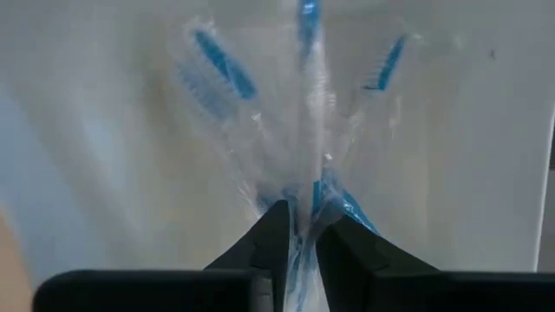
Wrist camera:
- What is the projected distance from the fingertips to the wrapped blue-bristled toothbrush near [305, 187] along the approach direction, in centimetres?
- About 0.8 cm along the axis.
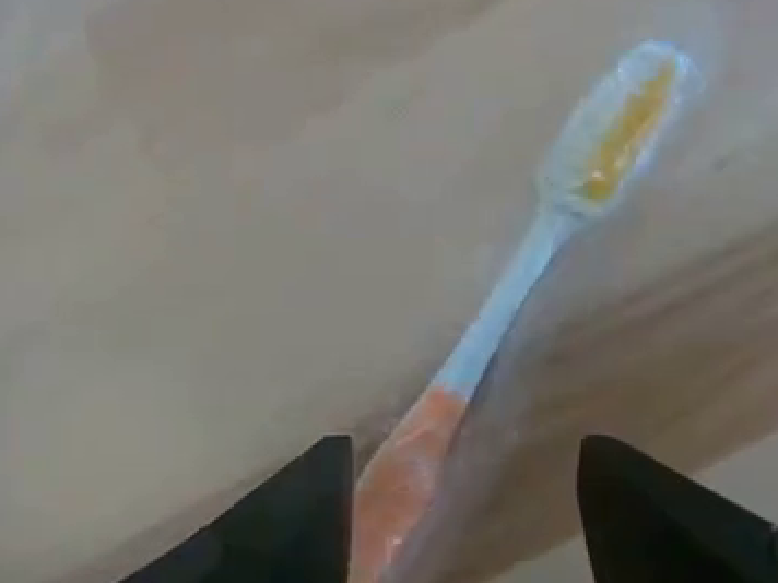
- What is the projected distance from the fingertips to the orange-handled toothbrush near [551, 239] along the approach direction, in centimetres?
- About 2.1 cm along the axis.
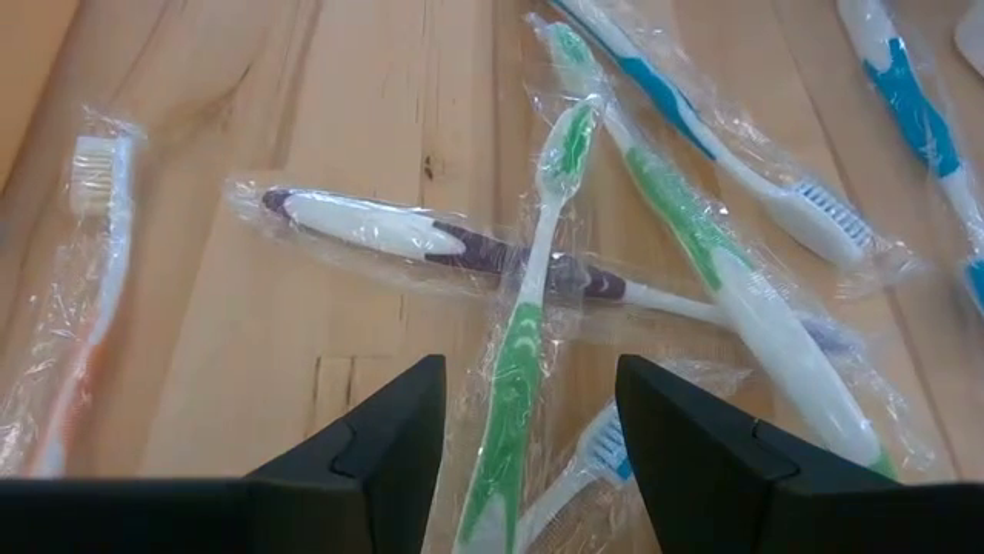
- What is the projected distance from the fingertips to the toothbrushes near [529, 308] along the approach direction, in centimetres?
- About 3.9 cm along the axis.
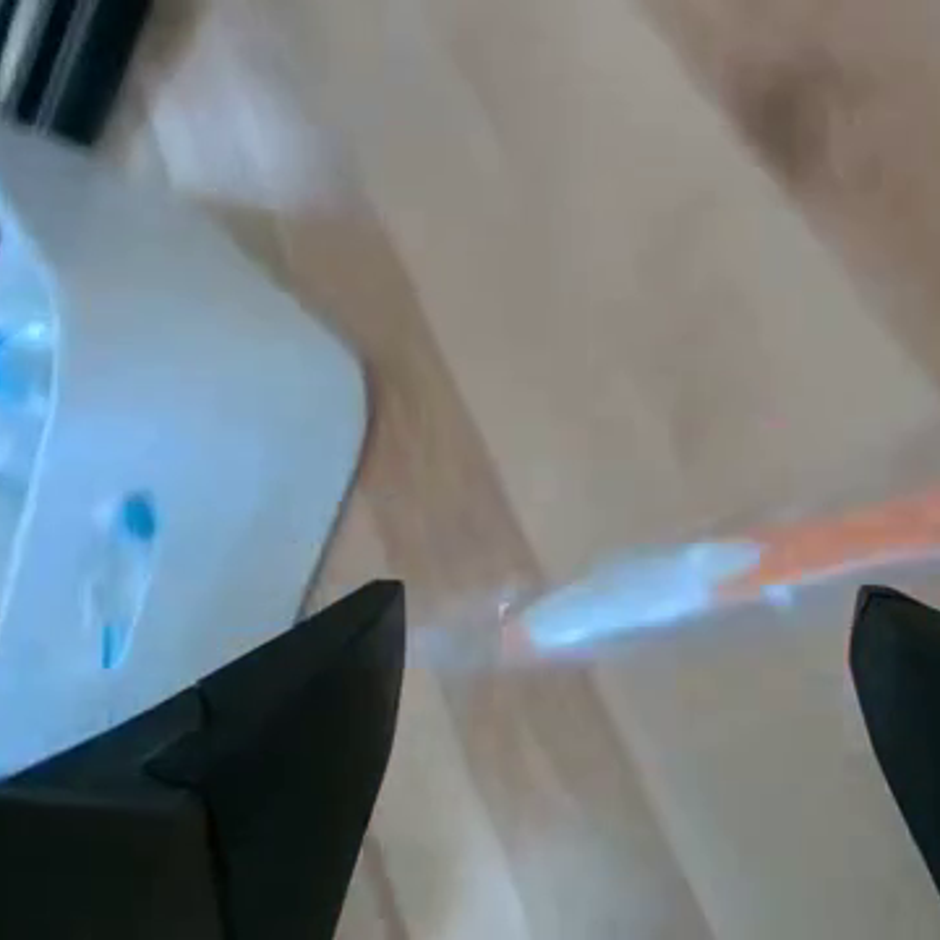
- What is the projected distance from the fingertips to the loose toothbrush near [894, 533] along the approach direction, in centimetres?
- About 2.8 cm along the axis.
